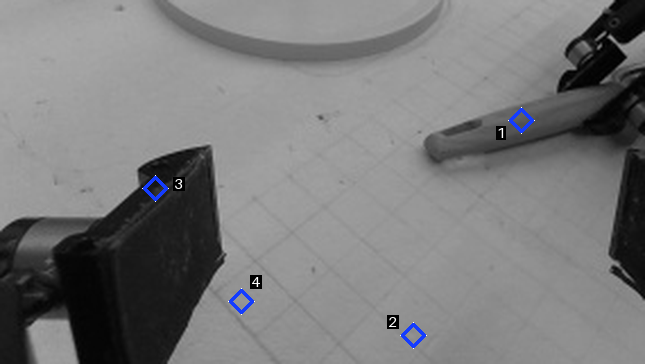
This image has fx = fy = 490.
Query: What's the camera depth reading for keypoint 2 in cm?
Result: Roughly 18.8 cm.
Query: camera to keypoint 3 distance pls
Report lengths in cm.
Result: Roughly 8.0 cm.
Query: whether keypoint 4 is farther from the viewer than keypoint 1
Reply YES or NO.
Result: NO.
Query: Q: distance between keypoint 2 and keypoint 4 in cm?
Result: Roughly 6.6 cm.
